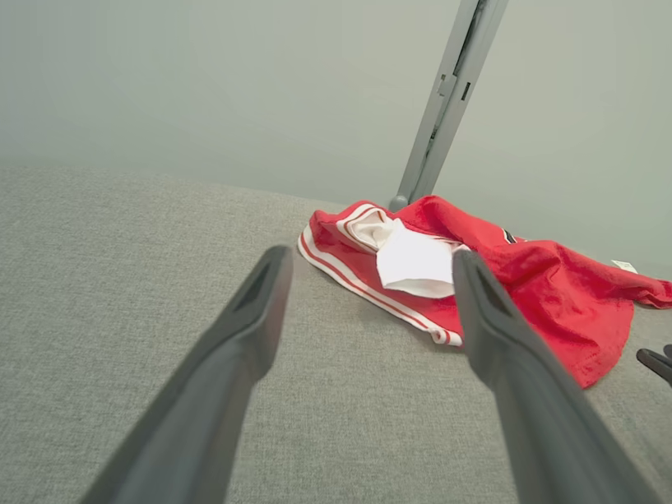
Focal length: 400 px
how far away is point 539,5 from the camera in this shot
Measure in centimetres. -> 68.4 centimetres
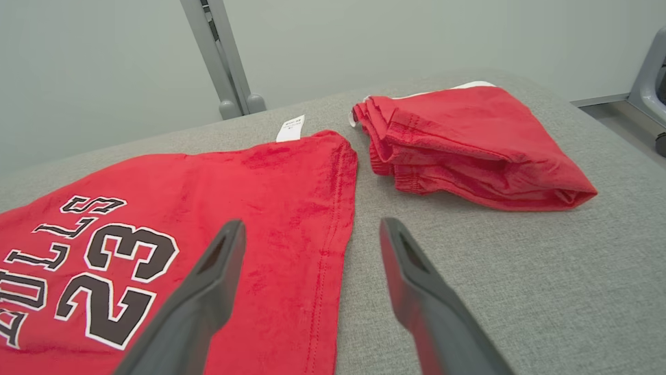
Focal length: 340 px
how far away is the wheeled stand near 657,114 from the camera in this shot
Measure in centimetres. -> 87.9 centimetres
